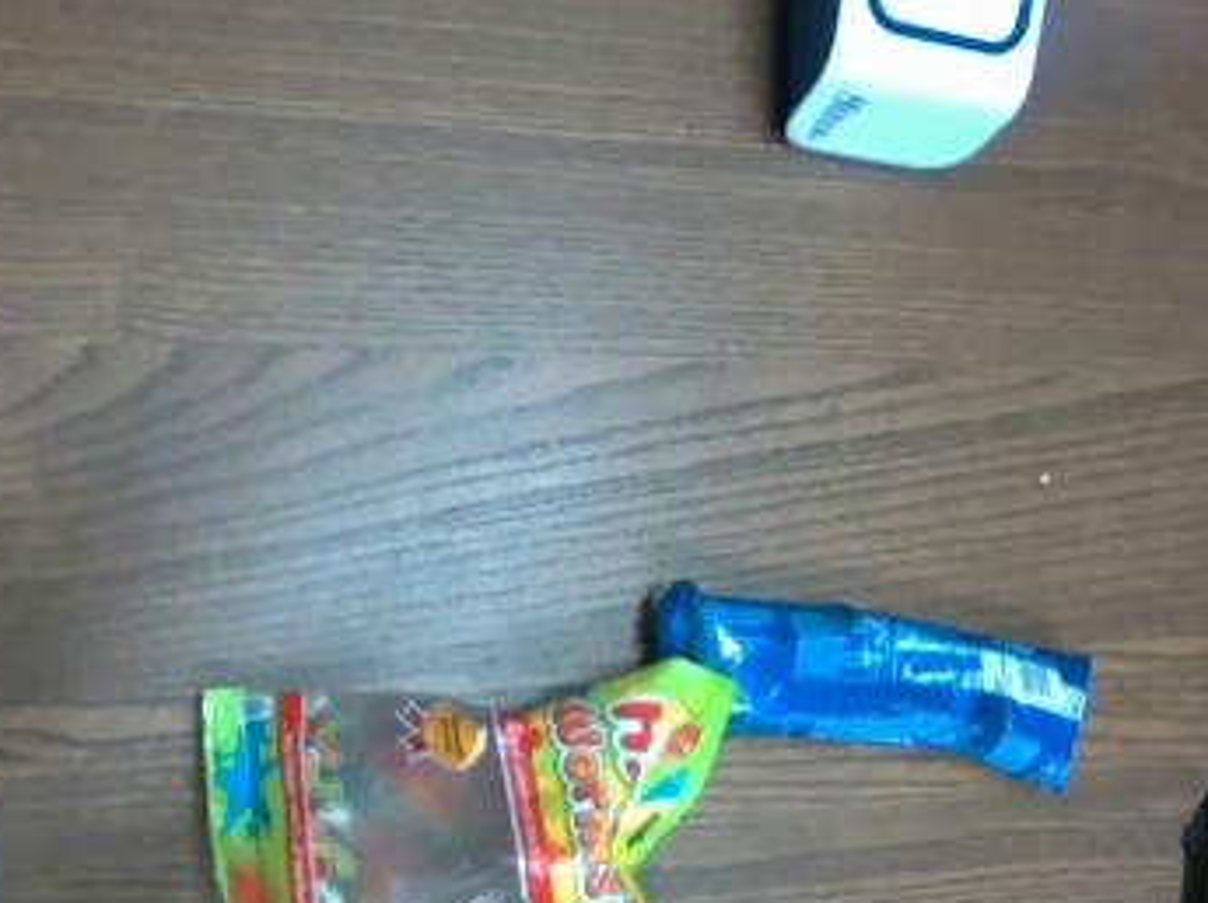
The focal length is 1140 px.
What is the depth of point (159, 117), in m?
0.418
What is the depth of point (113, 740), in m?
0.377
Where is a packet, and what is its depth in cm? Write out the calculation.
Location: (435, 827)
Edge pixels: (219, 864), (643, 859)
Size in the image = √((643 - 219)² + (864 - 859)²) = 424 px
Real size ≈ 14.2 cm
Distance = focal length · real size / size in the image = 1140 · 14.2 / 424 = 38.2 cm
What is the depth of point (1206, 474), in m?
0.522
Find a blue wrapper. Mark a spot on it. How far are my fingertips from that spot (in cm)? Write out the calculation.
Where the fingertips would meet: at (556, 836), depth ≈ 9.5 cm
Blue wrapper: at (856, 677), depth ≈ 41.9 cm
Forward = object depth - fingertip depth = 41.9 - 9.5 = 32.4 cm
Right of the fingertips ≈ 10.7 cm
Down from the fingertips ≈ 5.6 cm
Distance = √(forward² + right² + down²) = √(32.4² + 10.7² + 5.6²) = 34.6 cm
